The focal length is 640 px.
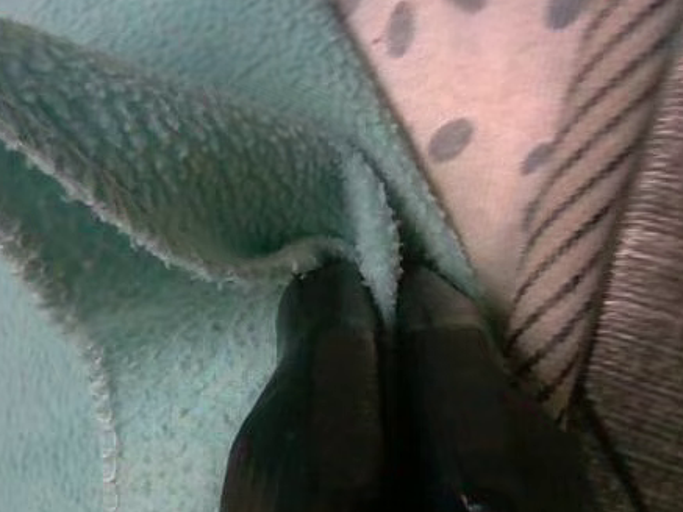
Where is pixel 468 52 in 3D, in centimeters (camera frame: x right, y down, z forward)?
(1.8, -2.8, 8.8)

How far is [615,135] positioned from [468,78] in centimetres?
2.3

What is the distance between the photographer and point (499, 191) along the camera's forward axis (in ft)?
0.286

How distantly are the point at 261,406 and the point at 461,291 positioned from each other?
0.032 meters

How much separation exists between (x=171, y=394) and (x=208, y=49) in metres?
0.056

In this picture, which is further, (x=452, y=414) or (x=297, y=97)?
(x=297, y=97)

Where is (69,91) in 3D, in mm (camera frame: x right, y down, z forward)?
(-28, -17, 65)

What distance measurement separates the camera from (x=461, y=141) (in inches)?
3.52

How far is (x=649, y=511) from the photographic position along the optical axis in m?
0.074

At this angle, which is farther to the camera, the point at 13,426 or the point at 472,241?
the point at 13,426

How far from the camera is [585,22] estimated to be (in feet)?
0.260

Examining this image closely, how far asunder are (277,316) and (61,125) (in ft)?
0.109

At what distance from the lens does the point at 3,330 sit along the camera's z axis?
0.135 metres

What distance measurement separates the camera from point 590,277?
0.074 m

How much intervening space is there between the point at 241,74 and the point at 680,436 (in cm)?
7.9

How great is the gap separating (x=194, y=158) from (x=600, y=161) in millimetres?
48

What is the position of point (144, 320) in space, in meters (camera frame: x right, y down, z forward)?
(-0.027, 0.009, 0.087)

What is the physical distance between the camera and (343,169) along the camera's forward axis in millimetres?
91

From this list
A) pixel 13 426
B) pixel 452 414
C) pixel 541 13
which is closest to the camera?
pixel 452 414

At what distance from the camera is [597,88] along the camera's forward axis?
74 mm

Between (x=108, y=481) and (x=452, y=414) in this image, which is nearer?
(x=452, y=414)

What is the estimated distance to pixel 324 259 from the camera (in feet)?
0.271

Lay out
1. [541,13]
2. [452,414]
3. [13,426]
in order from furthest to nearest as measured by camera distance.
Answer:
[13,426], [541,13], [452,414]
